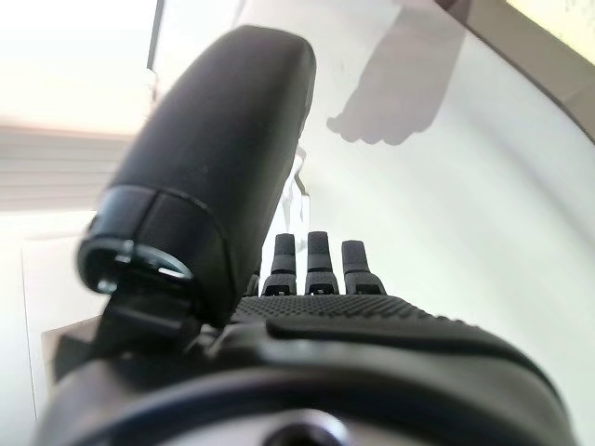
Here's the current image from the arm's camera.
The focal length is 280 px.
Which is further into the scene, the surface at (546, 223) or the surface at (548, 123)?

The surface at (548, 123) lies farther out.

Can you tell how far the surface at (485, 276) is from the camera?

The depth is 0.270 m.

the depth at the surface at (576, 370)?

0.223 m from the camera.

How far off is the surface at (474, 218) from whoever took this picture?

Somewhere near 0.287 m.

Is the separation between the surface at (442, 137) and the camera under 0.2 m?

nope

What depth does the camera see the surface at (504, 232) at?

Close to 0.273 m.

What is the direct line distance between the surface at (442, 137) and the surface at (576, 370)?

Straight line: 0.244 m.

